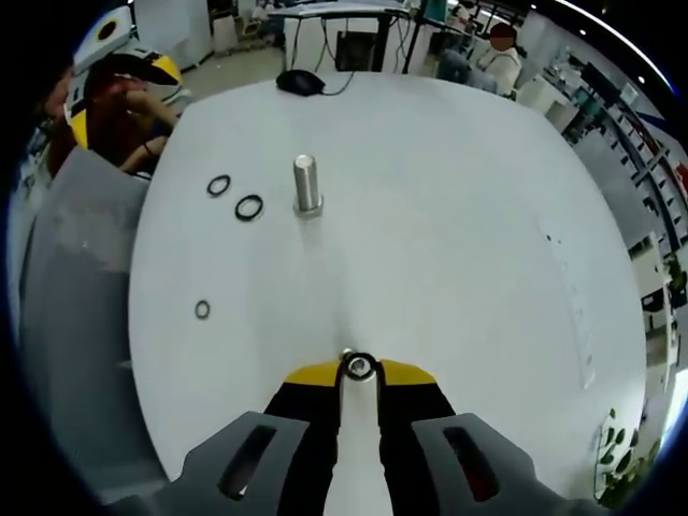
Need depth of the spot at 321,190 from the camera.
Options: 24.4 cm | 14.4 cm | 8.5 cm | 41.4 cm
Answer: 24.4 cm
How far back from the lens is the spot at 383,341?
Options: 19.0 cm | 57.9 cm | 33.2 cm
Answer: 19.0 cm
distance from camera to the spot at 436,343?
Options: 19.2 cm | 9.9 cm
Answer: 19.2 cm
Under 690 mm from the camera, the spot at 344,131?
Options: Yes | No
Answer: Yes
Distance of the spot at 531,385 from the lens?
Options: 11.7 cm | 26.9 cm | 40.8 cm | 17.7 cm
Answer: 17.7 cm
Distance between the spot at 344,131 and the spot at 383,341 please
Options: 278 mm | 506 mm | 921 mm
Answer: 278 mm
